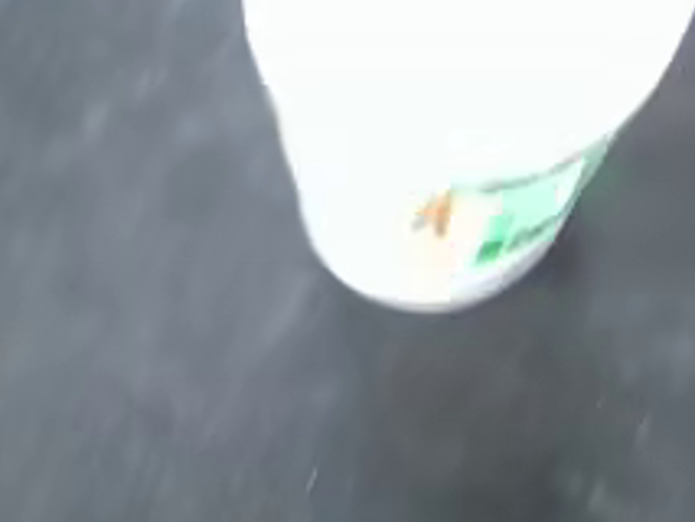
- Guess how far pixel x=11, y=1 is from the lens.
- Roughly 22.8 cm from the viewpoint.
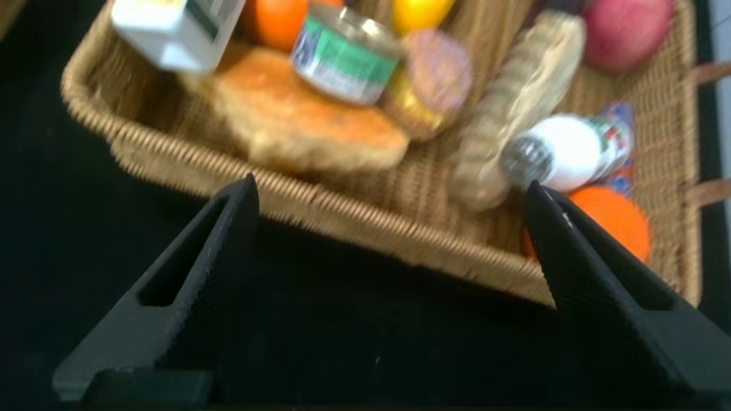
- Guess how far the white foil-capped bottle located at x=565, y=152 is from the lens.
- Roughly 23.6 cm from the viewpoint.
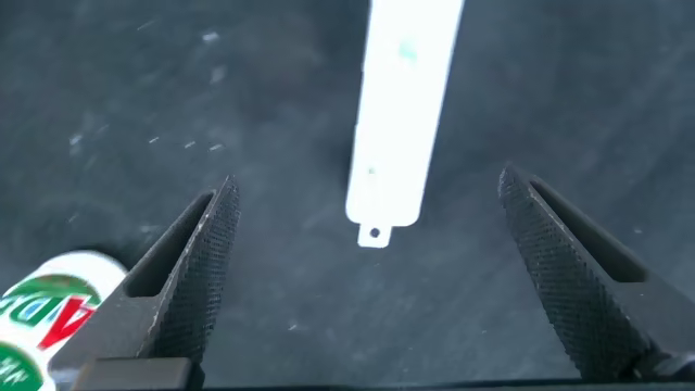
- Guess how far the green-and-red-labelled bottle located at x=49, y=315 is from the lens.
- Roughly 15.0 cm from the viewpoint.
